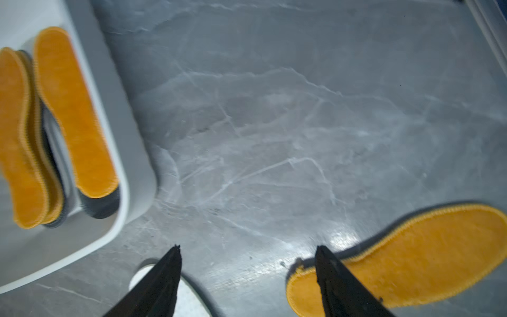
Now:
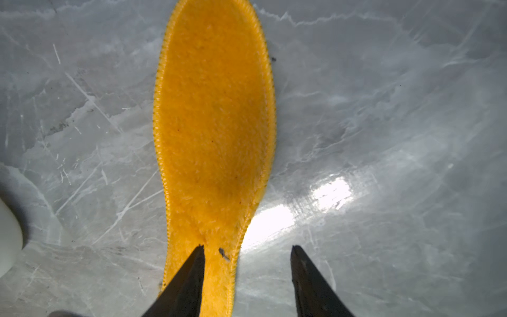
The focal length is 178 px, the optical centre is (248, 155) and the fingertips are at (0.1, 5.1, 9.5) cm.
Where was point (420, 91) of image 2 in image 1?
[405, 134]
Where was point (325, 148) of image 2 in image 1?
[355, 158]
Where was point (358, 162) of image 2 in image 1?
[375, 168]
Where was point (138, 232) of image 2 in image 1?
[233, 199]
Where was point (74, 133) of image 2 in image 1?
[211, 133]
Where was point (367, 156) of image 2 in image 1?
[380, 165]
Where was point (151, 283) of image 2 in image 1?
[231, 238]
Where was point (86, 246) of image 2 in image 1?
[193, 206]
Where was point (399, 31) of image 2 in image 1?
[393, 106]
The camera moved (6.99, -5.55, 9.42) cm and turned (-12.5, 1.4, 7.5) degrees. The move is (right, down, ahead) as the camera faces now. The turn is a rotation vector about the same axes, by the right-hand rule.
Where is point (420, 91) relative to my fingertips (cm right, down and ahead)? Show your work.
In image 1: (405, 134)
Lens distortion: small
Corrected for the turn = (405, 134) rotated by (12.5, -1.4, -7.5) degrees = (400, 72)
Parallax in x = 400 - 420 = -20 px
Pixels from centre = 400 - 248 = 152 px
Depth = (focal length * move right - pixels from centre * move ahead) / parallax = (178 * 6.99 - 152 * 9.42) / (-20) = (1244.22 - 1431.84) / (-20) = -187.62 / (-20) = 9.4 cm
Right of the camera ≈ 9.2 cm
Down from the camera ≈ -3.2 cm
Offset = (right, down, depth) - fingertips = (9.2, -3.2, 9.4) - (0.1, 5.1, 9.5) = (9.1, -8.3, -0.1) cm
Between the fingers? no
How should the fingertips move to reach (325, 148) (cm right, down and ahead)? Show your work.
In image 1: (355, 158)
Lens distortion: small
Corrected for the turn = (355, 158) rotated by (12.5, -1.4, -7.5) degrees = (349, 105)
Parallax in y = 105 - 148 = -43 px
Pixels from centre = 105 - 155 = -50 px
Depth = (focal length * move down - pixels from centre * move ahead) / parallax = (178 * (-5.55) - (-50) * 9.42) / (-43) = (-987.9 - (-471)) / (-43) = -516.9 / (-43) = 12.0 cm
Right of the camera = (x - centre x) * depth / focal length = (325 - 248) * 12.0 / 178 = 5.2 cm
Down from the camera = (y - centre y) * depth / focal length = (148 - 155) * 12.0 / 178 = -0.5 cm
Offset = (right, down, depth) - fingertips = (5.2, -0.5, 12.0) - (0.1, 5.1, 9.5) = (5.1, -5.6, 2.5) cm
Between the fingers? no
